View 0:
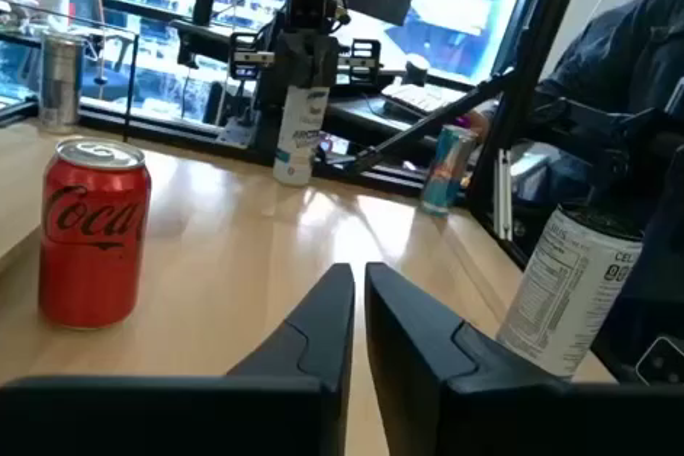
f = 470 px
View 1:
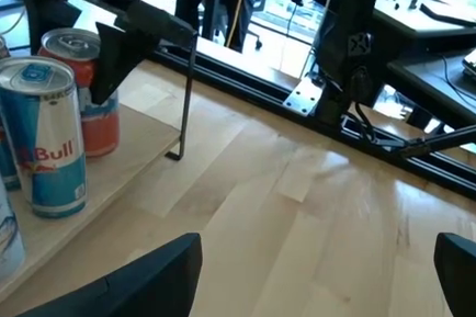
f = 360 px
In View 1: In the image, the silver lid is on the left.
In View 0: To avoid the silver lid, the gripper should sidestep right.
